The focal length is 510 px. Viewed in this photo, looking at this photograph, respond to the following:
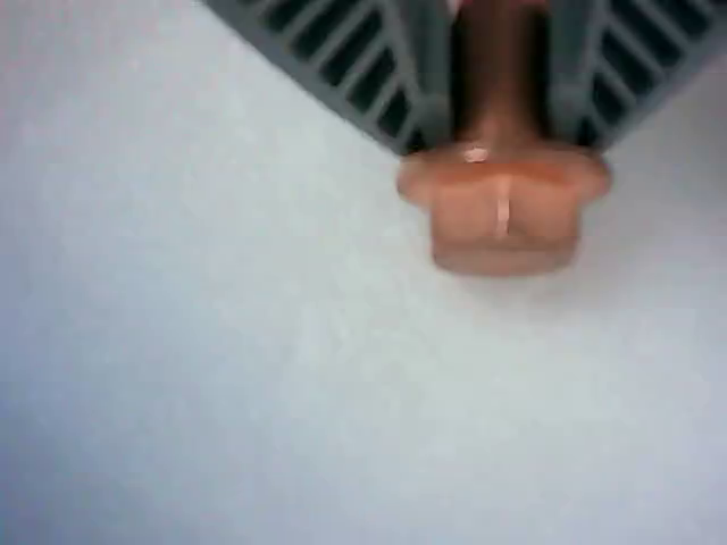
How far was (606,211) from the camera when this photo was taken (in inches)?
6.07

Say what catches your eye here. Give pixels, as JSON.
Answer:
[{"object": "copper bolt", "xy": [500, 204]}]

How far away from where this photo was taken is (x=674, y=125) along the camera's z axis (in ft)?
0.474

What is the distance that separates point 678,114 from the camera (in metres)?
0.144

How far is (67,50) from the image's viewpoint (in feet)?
0.511

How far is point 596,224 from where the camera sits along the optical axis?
0.156 metres
